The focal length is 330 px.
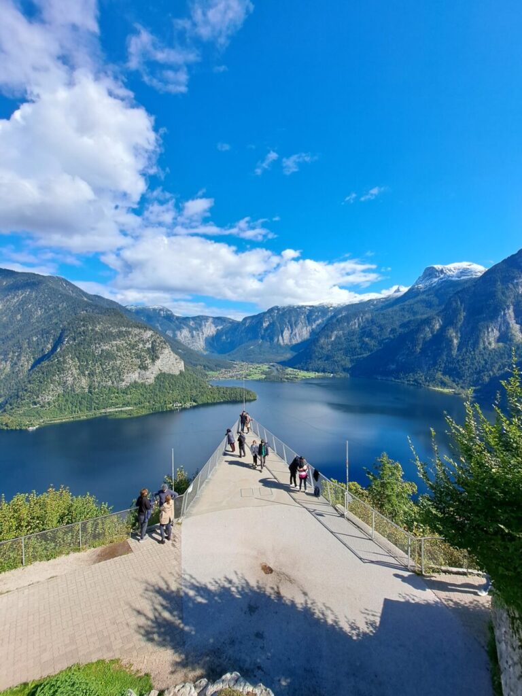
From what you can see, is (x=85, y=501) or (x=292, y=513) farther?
(x=85, y=501)

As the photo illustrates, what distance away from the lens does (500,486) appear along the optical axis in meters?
5.21

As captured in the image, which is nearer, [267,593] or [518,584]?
[518,584]

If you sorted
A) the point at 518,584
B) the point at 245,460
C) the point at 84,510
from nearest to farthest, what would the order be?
the point at 518,584
the point at 245,460
the point at 84,510

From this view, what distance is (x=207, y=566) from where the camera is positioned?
872 centimetres

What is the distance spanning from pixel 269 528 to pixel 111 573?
15.2 ft

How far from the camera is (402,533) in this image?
367 inches

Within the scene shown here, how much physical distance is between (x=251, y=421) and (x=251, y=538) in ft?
41.3

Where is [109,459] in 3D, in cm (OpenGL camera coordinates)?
(-3473, -2568, -7506)

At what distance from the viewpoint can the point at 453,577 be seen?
8461mm

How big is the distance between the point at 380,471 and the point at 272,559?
19.7 metres

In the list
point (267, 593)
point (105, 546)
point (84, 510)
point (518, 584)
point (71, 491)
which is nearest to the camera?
point (518, 584)

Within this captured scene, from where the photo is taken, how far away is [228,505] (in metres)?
11.9

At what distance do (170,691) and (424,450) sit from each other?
249 feet

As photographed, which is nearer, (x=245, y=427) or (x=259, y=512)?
(x=259, y=512)

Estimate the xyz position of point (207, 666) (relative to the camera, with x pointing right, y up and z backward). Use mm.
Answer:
(-976, -5827, -5980)

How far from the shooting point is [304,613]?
7.18m

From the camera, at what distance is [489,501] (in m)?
5.39

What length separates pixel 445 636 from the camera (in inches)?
260

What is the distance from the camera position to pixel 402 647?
250 inches

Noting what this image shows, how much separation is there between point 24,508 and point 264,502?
10.8 m

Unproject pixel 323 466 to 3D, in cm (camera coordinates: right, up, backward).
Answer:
(1105, -2108, -5809)

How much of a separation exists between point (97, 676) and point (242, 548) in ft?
14.8
